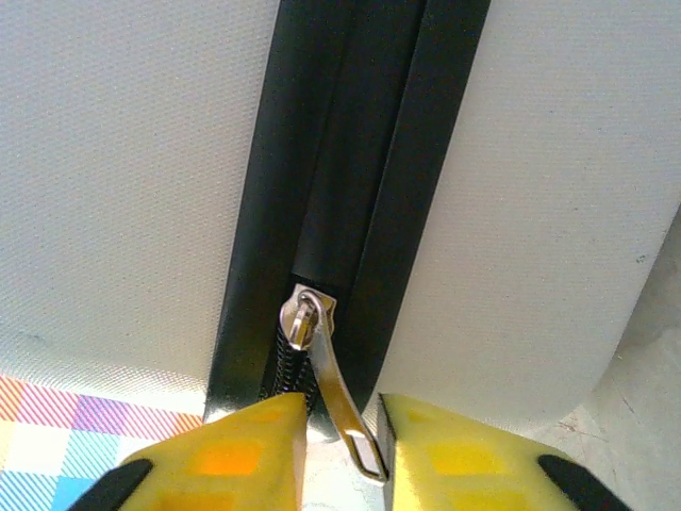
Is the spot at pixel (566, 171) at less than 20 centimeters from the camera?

Yes

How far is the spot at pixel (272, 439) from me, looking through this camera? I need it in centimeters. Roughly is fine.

7

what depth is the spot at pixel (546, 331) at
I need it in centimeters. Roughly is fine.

10

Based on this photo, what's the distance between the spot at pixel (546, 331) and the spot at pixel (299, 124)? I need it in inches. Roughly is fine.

3

